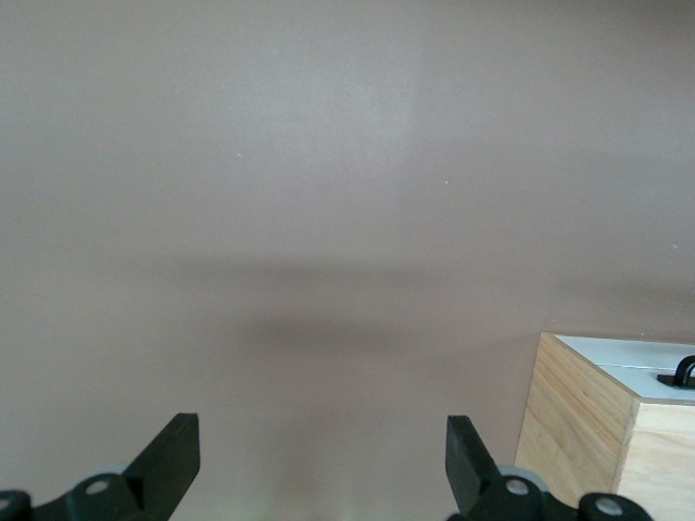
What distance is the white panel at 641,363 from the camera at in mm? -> 531 millimeters or so.
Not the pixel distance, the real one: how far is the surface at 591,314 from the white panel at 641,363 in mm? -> The distance is about 107 millimeters.
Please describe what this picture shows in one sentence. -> The picture shows two black gripper fingers at the bottom edge, a plain greyish surface, and, at the lower right, part of a light wooden box with a white top and a black fitting.
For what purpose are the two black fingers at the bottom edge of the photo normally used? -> They are normally used for grasping and holding objects.
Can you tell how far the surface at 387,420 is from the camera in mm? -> Roughly 637 millimeters.
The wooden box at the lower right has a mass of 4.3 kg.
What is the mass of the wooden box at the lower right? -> The mass of the wooden box is 4.3 kg.
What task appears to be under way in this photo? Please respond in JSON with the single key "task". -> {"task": "unclear; an open gripper is near a wooden box but is not holding anything visible"}
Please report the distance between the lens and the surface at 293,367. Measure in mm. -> 609 millimeters.
